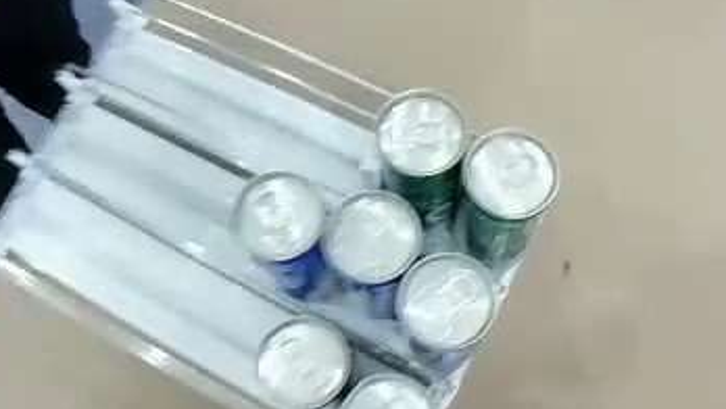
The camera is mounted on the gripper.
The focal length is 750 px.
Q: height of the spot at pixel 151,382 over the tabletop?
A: 0.0 cm
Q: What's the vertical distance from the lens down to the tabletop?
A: 52.9 cm
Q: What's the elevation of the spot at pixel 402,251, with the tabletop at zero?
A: 14.4 cm
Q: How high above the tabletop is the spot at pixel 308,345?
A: 12.5 cm
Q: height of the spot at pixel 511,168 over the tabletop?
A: 14.2 cm
